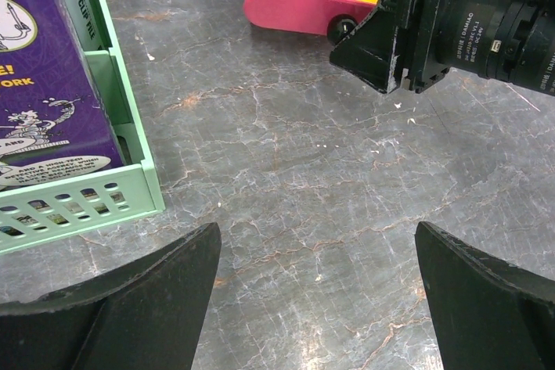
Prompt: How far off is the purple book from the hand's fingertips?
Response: The fingertips are 13.2 cm from the purple book.

